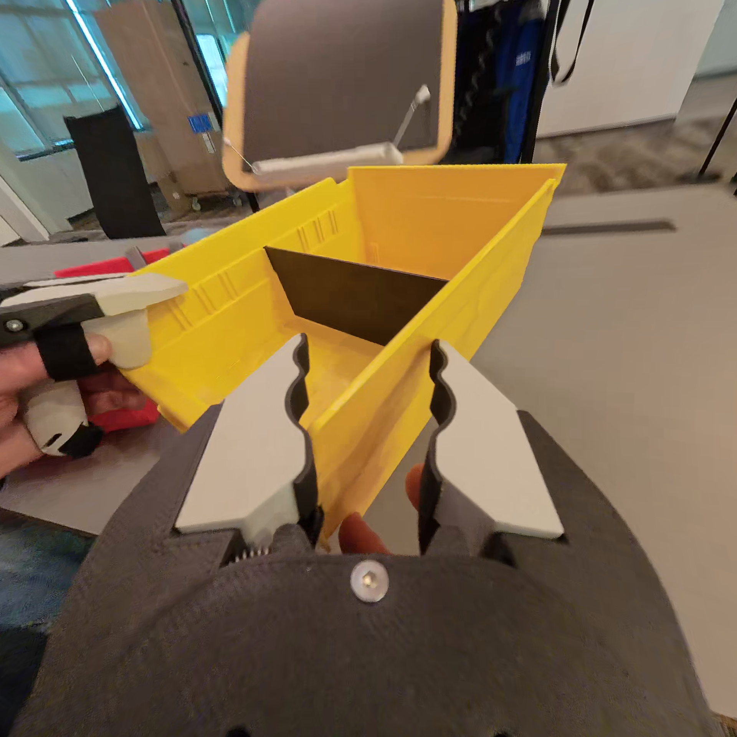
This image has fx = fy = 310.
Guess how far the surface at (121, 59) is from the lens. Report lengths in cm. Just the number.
286.9
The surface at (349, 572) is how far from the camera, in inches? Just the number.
2.0
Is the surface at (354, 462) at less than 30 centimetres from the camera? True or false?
True
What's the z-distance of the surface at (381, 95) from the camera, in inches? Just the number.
16.1
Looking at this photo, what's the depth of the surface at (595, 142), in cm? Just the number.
331.3
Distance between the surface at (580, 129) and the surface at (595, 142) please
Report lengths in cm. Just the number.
37.6
